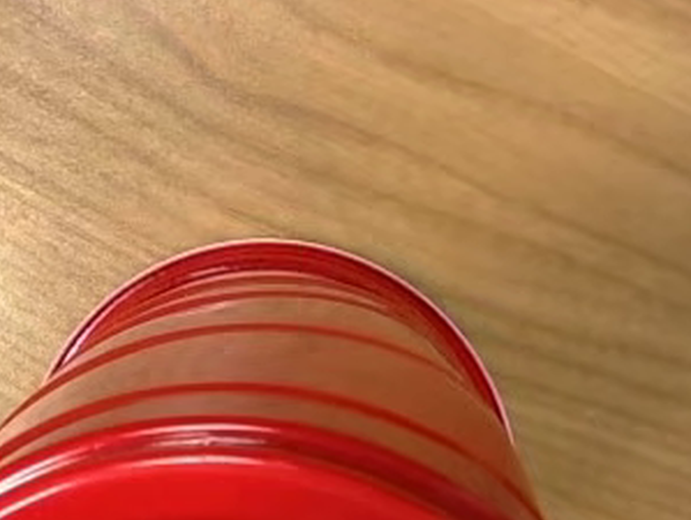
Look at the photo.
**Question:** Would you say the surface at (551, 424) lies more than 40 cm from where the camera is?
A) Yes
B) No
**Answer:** B

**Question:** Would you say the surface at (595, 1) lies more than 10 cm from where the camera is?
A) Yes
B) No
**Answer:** A

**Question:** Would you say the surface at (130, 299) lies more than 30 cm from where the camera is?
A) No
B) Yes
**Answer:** A

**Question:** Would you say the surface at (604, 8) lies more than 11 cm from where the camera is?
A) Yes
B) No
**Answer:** A

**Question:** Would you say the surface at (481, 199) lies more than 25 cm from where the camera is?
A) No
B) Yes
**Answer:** A

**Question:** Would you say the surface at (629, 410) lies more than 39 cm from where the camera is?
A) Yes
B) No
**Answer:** B

